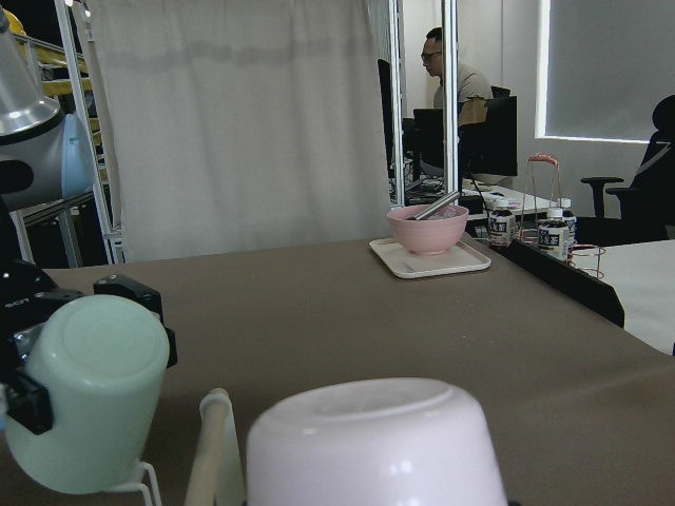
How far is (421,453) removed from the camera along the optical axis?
0.308 feet

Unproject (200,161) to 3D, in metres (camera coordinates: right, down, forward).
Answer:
(-0.524, -0.341, 1.853)

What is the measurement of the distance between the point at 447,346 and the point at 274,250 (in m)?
0.715

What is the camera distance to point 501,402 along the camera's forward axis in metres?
0.584

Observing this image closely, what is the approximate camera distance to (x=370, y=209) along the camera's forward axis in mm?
1985

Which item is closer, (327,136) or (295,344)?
(295,344)

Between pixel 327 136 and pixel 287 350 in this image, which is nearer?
pixel 287 350

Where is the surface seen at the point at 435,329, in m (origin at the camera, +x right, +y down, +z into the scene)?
(0.156, 0.126, 0.789)

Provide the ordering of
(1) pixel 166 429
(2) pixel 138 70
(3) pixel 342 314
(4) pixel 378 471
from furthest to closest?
(2) pixel 138 70, (3) pixel 342 314, (1) pixel 166 429, (4) pixel 378 471

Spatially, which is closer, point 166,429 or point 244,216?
point 166,429

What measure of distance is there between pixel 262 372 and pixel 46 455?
44.9 cm

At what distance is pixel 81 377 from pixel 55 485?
0.069m

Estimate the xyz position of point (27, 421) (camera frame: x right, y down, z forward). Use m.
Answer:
(-0.155, 0.085, 0.242)

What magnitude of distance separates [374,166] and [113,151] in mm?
1005

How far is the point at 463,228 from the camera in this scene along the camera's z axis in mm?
1159

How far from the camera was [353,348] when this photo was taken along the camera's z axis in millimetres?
746

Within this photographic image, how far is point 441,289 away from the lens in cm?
95.9

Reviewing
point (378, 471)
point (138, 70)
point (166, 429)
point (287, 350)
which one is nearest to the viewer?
point (378, 471)

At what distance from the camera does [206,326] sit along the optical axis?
87.5cm

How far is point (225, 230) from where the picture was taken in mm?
1922

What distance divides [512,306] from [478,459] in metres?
0.803

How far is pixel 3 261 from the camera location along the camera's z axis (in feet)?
0.999

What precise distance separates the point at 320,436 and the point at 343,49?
1.925 metres
